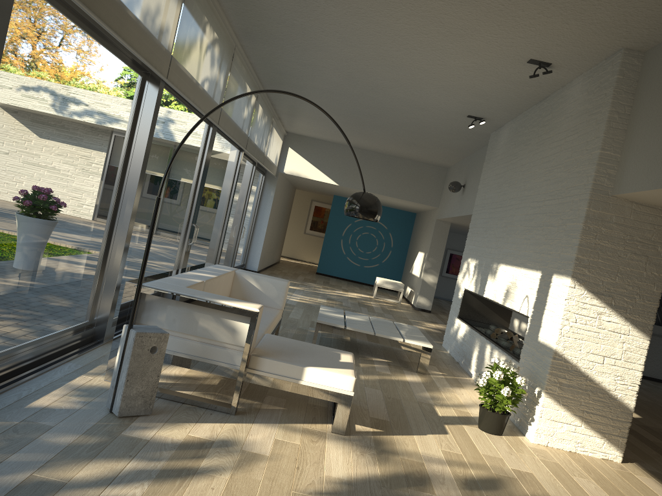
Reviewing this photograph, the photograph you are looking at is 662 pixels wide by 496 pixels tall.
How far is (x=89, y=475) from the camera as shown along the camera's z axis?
7.95ft

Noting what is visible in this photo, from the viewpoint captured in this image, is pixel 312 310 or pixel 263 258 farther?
pixel 263 258

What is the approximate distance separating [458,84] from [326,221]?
1334cm

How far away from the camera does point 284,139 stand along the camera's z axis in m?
12.0

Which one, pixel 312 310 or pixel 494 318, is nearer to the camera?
pixel 494 318

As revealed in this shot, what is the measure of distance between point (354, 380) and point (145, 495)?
5.02ft

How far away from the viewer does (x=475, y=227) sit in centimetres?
765

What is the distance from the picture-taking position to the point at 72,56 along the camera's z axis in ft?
10.8

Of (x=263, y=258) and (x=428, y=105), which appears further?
(x=263, y=258)

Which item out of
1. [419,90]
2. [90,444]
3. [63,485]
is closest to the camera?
[63,485]

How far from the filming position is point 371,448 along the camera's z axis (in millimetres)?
3467

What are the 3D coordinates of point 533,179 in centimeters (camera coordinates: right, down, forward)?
(201, -60, 570)

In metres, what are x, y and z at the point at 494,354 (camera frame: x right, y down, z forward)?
(1.62, 1.13, 5.70)

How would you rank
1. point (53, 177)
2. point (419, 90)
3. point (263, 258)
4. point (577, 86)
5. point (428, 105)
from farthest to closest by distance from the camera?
point (263, 258) → point (428, 105) → point (419, 90) → point (577, 86) → point (53, 177)

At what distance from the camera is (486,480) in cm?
337

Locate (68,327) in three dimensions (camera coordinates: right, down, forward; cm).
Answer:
(-185, 61, 405)

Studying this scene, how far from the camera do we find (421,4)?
432 centimetres

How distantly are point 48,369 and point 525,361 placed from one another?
362cm

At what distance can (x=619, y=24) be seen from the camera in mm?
3932

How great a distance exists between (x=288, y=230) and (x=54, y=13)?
16.3 meters

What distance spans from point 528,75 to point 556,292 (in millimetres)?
2138

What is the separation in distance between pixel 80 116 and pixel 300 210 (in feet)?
51.8

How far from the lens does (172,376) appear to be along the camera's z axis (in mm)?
3981
